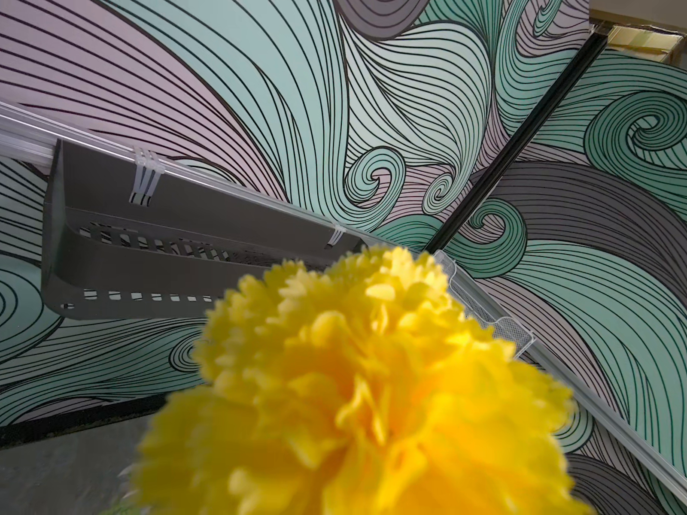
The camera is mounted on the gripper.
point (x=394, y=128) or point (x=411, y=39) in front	point (x=411, y=39)
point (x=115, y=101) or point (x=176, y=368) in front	point (x=115, y=101)
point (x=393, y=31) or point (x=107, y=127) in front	point (x=107, y=127)
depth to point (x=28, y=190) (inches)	10.6
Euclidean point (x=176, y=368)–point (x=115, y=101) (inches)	16.8
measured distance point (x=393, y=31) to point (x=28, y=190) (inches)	16.6
